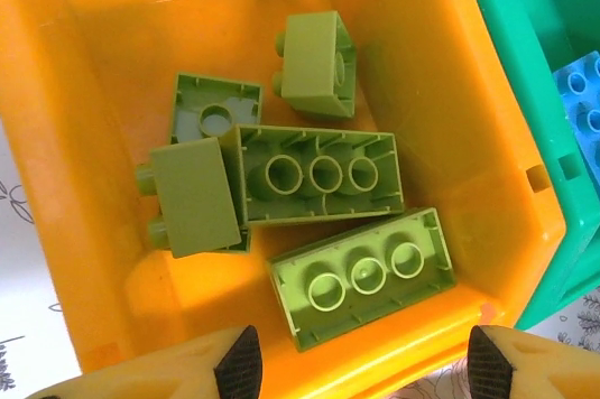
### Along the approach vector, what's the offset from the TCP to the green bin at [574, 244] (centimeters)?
3.9 centimeters

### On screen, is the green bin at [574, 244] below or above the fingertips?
above

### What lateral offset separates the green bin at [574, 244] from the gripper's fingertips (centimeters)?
6.3 centimeters to the right

